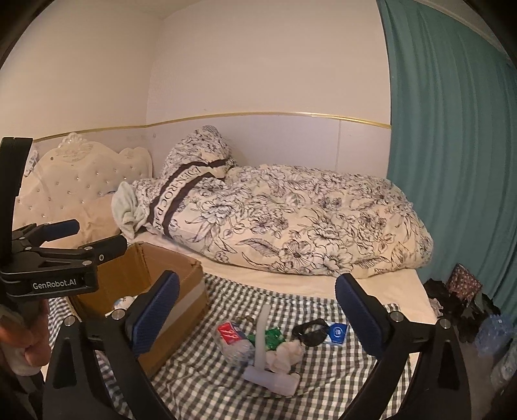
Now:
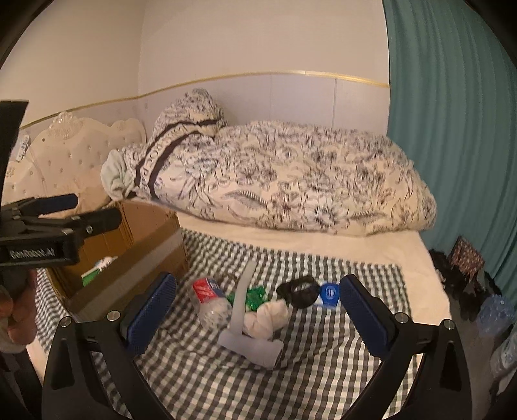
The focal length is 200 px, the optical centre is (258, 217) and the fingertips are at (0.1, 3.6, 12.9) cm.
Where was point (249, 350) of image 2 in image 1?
[271, 383]
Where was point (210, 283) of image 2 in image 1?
[234, 327]
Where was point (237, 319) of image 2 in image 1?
[260, 357]
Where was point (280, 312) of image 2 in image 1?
[296, 350]
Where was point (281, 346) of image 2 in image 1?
[298, 378]
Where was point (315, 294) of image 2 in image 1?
[325, 334]
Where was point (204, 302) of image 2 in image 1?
[230, 344]
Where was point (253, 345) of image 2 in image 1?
[275, 379]
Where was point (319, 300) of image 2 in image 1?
[327, 338]
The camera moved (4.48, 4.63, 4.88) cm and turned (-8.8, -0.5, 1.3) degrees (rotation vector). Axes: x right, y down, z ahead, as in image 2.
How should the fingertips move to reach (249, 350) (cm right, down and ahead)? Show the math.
Match in image 1: (271, 383)
Lens distortion: too large to triangulate
Depth by eye ≈ 24.6 cm
Right of the camera ≈ -1.2 cm
Down from the camera ≈ 19.6 cm
From the fingertips = (right, down, depth) - fingertips = (-1.2, 19.6, 24.6) - (0.1, 3.6, 12.9) = (-1.3, 16.0, 11.7) cm
Is that point where the fingertips would close? no
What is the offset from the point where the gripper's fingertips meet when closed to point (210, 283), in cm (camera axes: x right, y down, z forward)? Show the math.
Match in image 1: (234, 327)
Lens distortion: large, but it mostly cancels out here
With the camera's turn undone = (234, 327) rotated by (8.8, 0.5, -1.3) degrees = (239, 290)
Parallax in x = 239 - 210 = 29 px
Pixels from centre = 239 - 258 = -19 px
Depth = (focal length × move right - pixels from centre × move ahead) / parallax = (200 × 4.48 - (-19) × 4.88) / 29 = (896 - (-92.72)) / 29 = 988.72 / 29 = 34.1 cm
Right of the camera ≈ -8.6 cm
Down from the camera ≈ 12.1 cm
From the fingertips = (right, down, depth) - fingertips = (-8.6, 12.1, 34.1) - (0.1, 3.6, 12.9) = (-8.7, 8.5, 21.2) cm
Is that point where the fingertips would close? no
